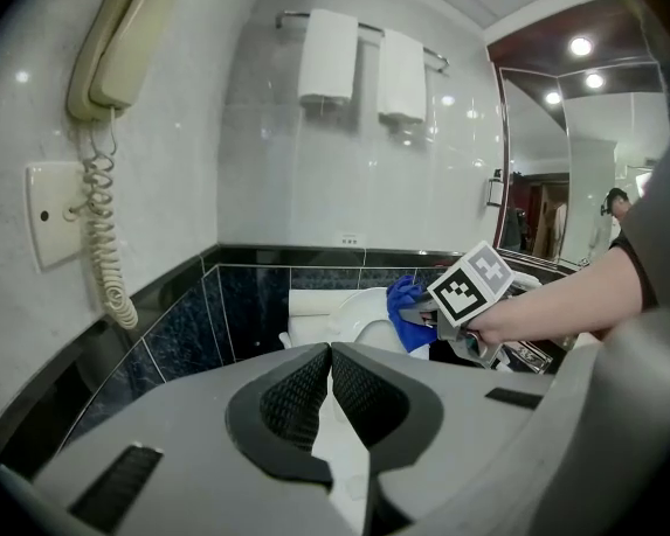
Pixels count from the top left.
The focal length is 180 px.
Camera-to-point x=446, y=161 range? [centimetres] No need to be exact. I'd estimate 52 cm.
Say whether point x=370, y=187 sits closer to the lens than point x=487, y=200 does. Yes
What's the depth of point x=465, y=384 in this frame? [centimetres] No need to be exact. I'd say 5 cm.
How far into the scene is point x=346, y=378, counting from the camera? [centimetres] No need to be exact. About 9 cm from the camera.
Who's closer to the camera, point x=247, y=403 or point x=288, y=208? Point x=247, y=403 is nearer the lens.
